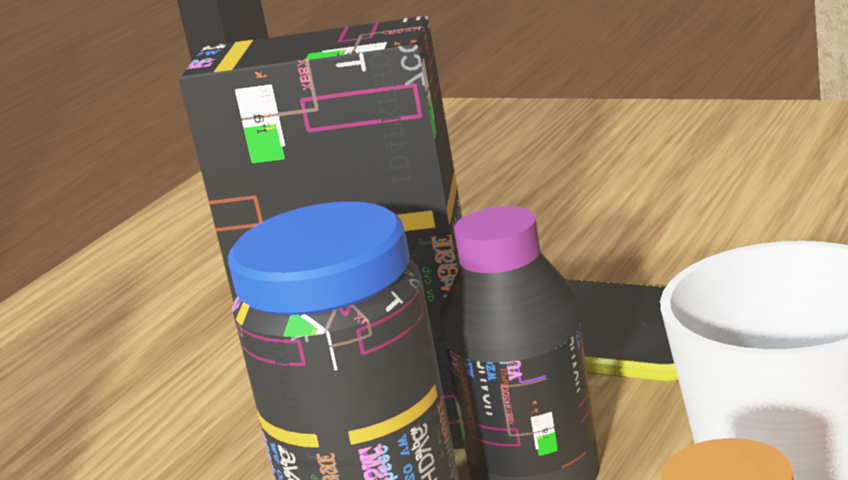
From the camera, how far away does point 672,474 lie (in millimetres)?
335

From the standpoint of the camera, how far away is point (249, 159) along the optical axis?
1.789ft

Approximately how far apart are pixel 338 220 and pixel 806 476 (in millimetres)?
170

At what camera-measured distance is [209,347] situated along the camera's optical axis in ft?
2.349

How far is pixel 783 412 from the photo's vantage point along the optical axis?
0.431m

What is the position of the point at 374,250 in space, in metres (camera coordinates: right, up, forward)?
(-0.016, -0.003, 0.452)

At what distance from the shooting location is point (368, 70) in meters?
0.526

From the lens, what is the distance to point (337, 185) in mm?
546

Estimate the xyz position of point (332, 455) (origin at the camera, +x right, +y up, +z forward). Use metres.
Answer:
(-0.030, -0.070, 0.467)

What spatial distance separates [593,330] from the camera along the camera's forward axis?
2.124ft

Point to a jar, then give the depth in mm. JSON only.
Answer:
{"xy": [340, 347], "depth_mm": 451}

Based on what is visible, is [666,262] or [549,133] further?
[549,133]

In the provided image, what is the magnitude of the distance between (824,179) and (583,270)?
0.154m

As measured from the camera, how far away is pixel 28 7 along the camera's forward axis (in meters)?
4.856

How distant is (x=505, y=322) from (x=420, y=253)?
5.7 cm

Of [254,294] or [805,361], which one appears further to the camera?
[254,294]

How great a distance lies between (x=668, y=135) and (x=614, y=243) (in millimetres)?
153

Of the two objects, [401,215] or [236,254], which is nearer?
[236,254]
